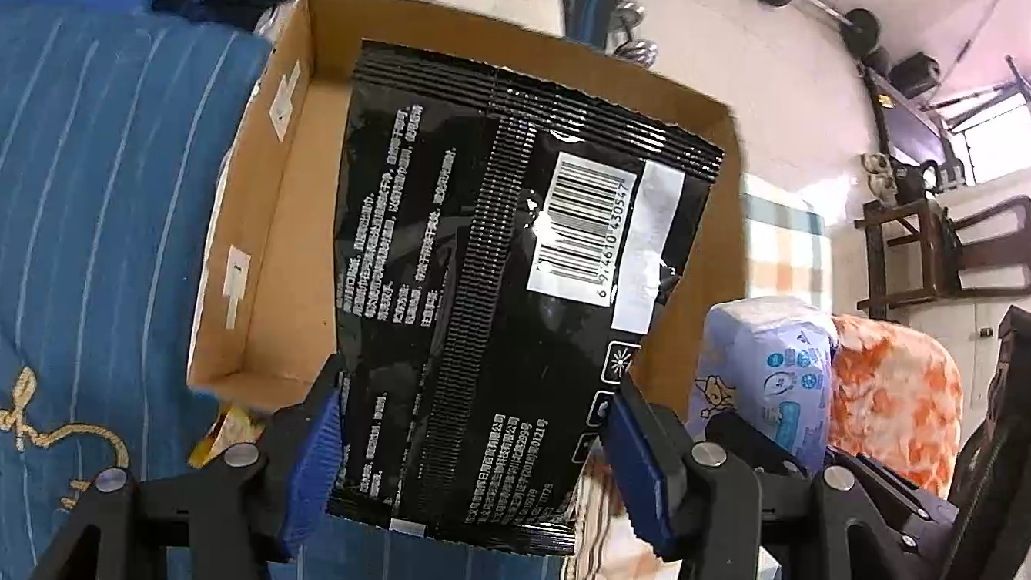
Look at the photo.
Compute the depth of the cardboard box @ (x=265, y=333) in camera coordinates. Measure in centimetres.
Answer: 30.8 cm
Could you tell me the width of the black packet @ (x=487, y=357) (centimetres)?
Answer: 6.7 cm
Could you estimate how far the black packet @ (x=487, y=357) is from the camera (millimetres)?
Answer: 98 mm
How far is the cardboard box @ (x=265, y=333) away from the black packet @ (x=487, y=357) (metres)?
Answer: 0.262 m
